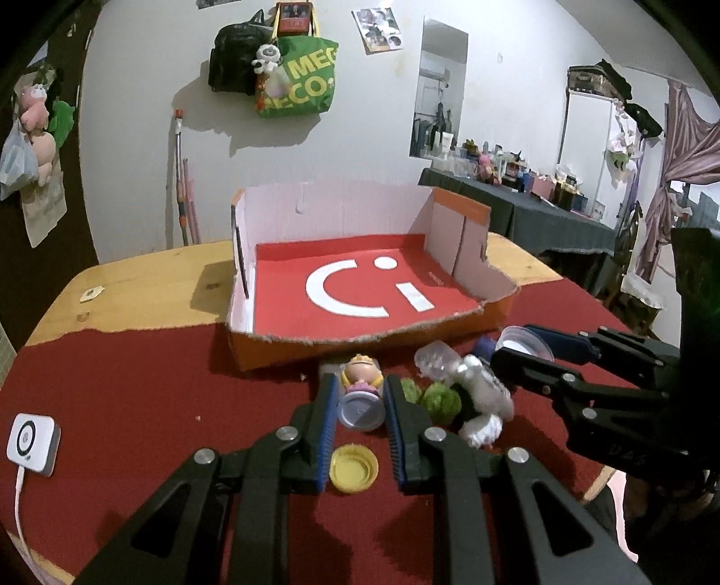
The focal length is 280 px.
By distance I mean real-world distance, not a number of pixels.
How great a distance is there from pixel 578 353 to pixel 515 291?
0.121m

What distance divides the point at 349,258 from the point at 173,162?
1.162m

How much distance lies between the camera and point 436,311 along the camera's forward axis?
0.962 feet

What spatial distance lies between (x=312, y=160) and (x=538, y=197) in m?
1.122

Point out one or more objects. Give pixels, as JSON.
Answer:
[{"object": "clear cup", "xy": [434, 357]}, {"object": "white charger", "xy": [33, 443]}]

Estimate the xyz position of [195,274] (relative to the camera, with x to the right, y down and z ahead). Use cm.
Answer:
(-23.9, -5.2, 34.6)

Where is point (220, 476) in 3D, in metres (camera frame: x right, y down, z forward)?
(-0.040, 0.047, 0.061)

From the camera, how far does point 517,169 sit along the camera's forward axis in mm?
1201

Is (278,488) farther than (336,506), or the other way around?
(336,506)

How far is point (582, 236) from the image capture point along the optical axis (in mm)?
1046

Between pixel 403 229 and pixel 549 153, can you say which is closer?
pixel 403 229

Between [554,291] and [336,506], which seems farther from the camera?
[554,291]

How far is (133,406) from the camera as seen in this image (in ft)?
0.534

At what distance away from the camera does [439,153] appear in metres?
1.290

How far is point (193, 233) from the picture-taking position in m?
1.106

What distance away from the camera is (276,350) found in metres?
0.195

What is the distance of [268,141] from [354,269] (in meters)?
1.056

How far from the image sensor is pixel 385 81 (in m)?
0.986
